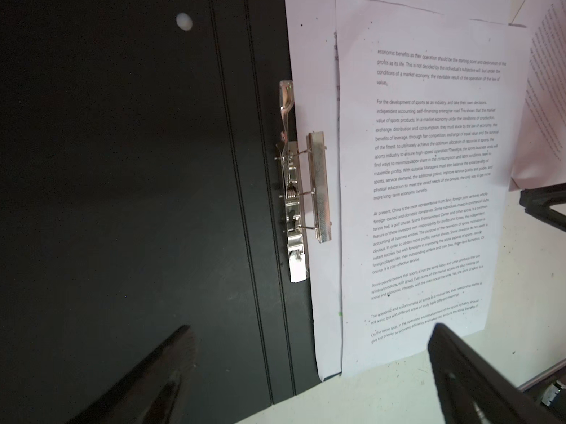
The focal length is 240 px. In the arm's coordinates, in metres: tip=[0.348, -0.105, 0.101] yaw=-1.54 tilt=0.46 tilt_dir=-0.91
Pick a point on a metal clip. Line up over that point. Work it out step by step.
Metal clip: at (292, 201)
Spot straight below the gripper: (259, 255)
Gap right in the image: about 0.025 m
Gap up in the image: about 0.036 m
Image right, in the arm's axes = (cos(yaw), sin(yaw)) = (cos(-1.54), sin(-1.54)) = (0.031, -1.000)
Image up, in the arm's axes = (-sin(yaw), cos(yaw)) = (1.000, 0.031)
Move = gap right * image right + gap up * image up = 0.025 * (0.031, -1.000) + 0.036 * (1.000, 0.031) = (0.037, -0.024) m
Target = tip + move = (0.348, -0.105) + (0.037, -0.024) = (0.385, -0.129) m
Length of the move = sqrt(0.037^2 + (-0.024)^2) = 0.044 m
Lined up already (within 0.02 m)? 0.044 >= 0.02, so no
